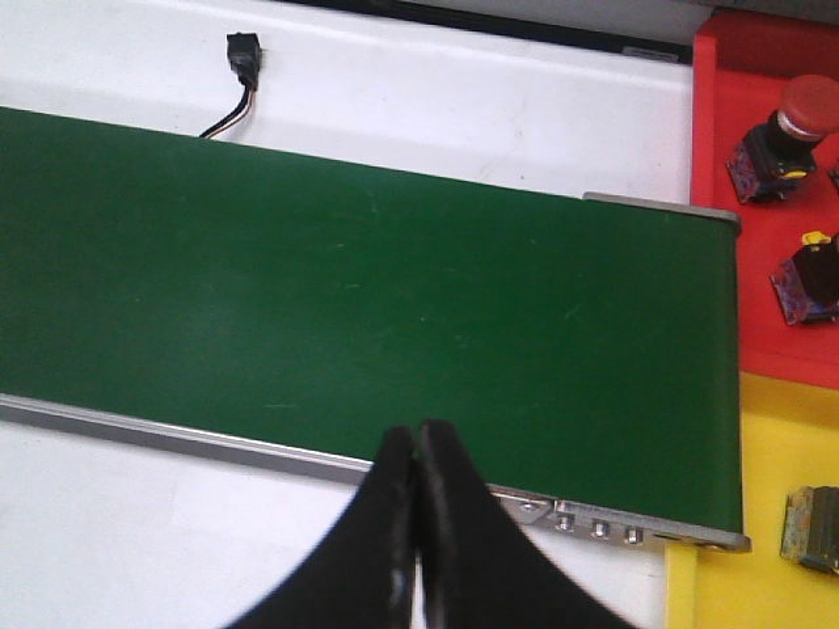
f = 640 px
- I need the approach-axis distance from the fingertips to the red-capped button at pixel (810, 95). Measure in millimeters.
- 261 millimeters
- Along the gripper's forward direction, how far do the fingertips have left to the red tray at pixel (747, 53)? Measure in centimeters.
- 36.7 centimeters
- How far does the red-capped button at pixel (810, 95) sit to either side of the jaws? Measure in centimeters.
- 20.2 centimeters to the right
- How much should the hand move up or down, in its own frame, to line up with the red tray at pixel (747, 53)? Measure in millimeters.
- 73 millimeters up
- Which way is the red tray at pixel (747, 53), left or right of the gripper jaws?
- right
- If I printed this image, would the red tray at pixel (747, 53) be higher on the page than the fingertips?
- yes
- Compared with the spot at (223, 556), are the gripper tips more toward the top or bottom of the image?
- top
